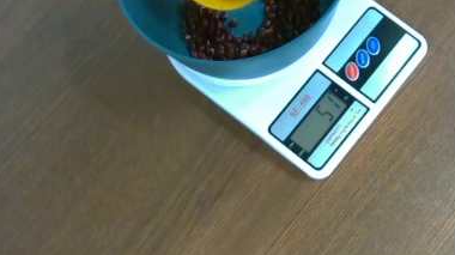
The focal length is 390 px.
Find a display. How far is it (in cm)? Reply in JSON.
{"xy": [331, 108], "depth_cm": 32.2}
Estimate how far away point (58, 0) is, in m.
0.401
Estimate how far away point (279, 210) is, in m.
0.328
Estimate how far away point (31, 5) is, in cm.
40.4
